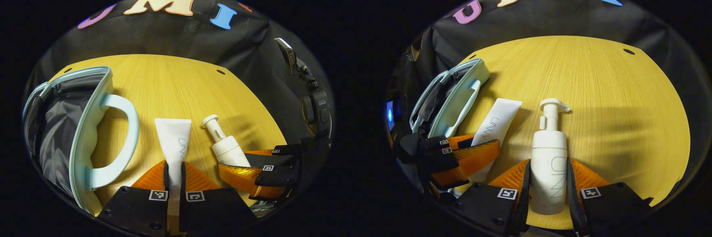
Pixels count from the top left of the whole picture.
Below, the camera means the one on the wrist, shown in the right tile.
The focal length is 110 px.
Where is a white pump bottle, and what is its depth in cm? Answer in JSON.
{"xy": [549, 158], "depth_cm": 11.6}
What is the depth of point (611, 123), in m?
0.167
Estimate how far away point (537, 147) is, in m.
0.127
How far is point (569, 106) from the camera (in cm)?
19.6
